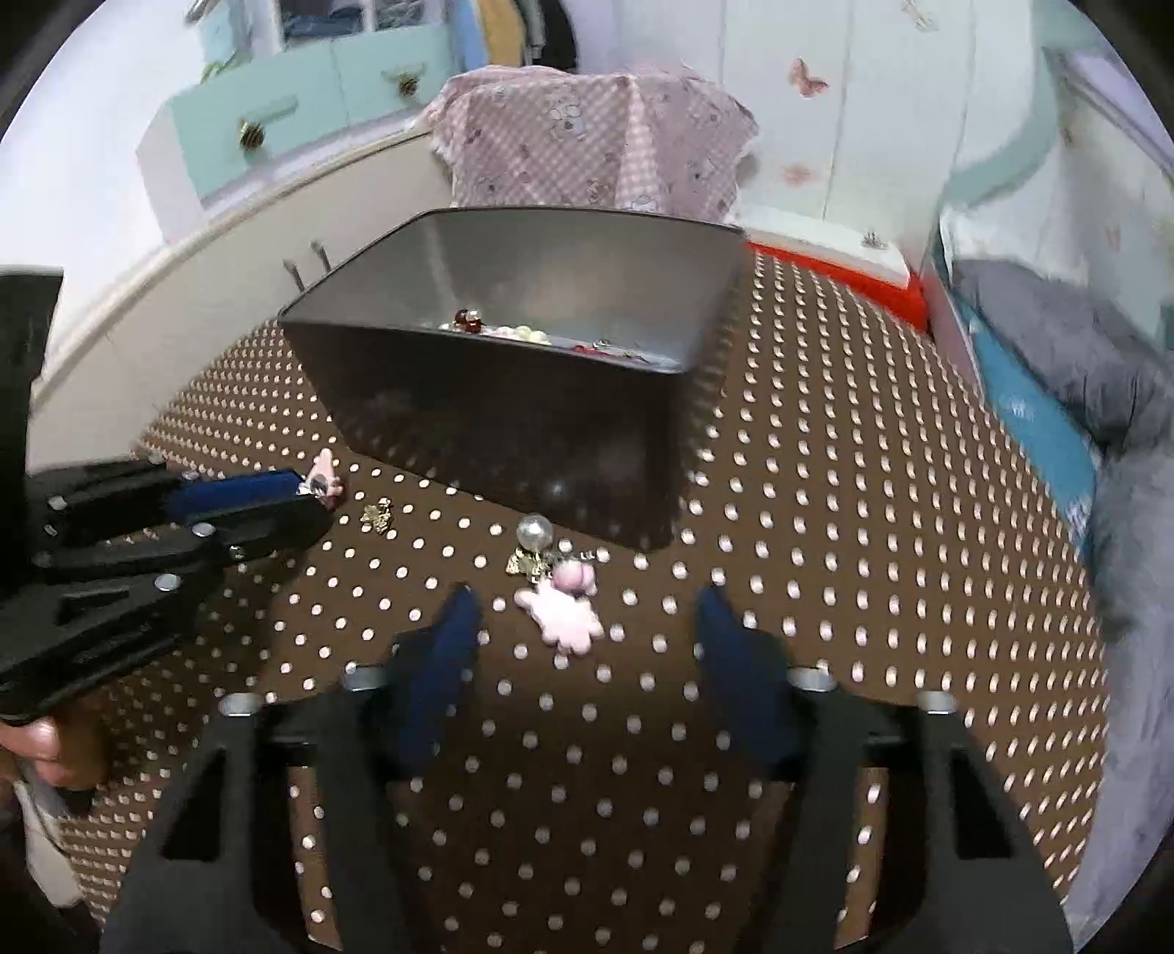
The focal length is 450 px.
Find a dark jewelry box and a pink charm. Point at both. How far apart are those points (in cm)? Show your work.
Dark jewelry box: pixel (585, 439), depth ≈ 10.8 cm
Pink charm: pixel (569, 621), depth ≈ 11.8 cm
Difference across the image ≈ 4.8 cm
Depth difference = 11.8 - 10.8 = 1.0 cm
Straight-line distance = √(difference across the image² + depth difference²) = √(4.8² + 1.0²) = 4.9 cm
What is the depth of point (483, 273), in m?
0.19
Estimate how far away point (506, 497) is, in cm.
14.7
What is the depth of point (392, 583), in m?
0.14
